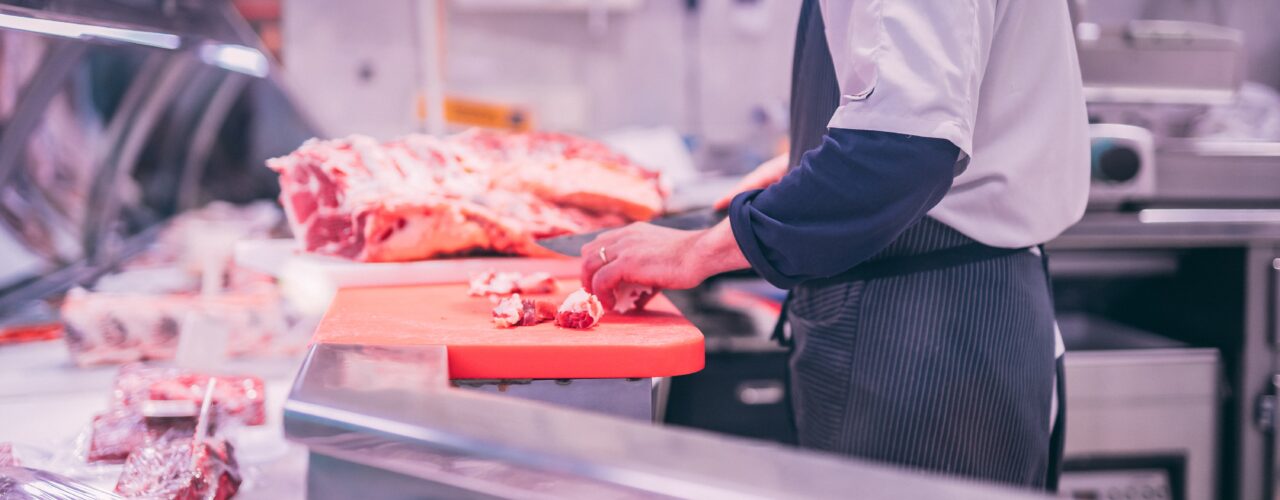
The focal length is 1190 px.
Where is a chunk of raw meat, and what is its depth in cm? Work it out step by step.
Position in the image: (456, 193)
Edges: (283, 201), (663, 189)
Span in the image = √((663 - 283)² + (201 - 189)²) = 380 px
Physical span ≈ 49.9 cm
Distance from the camera = focal length × physical span / span in the image = 1190 × 49.9 / 380 = 156.3 cm
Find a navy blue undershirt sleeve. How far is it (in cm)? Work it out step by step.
Position in the image: (841, 203)
Edges: (744, 252), (956, 147)
Span in the image = √((956 - 744)² + (252 - 147)²) = 237 px
Physical span ≈ 22.2 cm
Distance from the camera = focal length × physical span / span in the image = 1190 × 22.2 / 237 = 111.5 cm
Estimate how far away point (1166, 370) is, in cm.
210.8
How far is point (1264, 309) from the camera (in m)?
2.099
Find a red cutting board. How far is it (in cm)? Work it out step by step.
Position in the image: (515, 345)
Edges: (327, 315), (703, 353)
Span in the image = √((703 - 327)² + (353 - 315)²) = 378 px
Physical span ≈ 36.4 cm
Distance from the camera = focal length × physical span / span in the image = 1190 × 36.4 / 378 = 114.6 cm
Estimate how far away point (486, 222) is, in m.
1.504
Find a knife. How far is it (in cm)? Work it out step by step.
Position in the image: (664, 221)
Edges: (538, 244), (726, 212)
Span in the image = √((726 - 538)² + (244 - 212)²) = 191 px
Physical span ≈ 23.5 cm
Distance from the camera = focal length × physical span / span in the image = 1190 × 23.5 / 191 = 146.4 cm
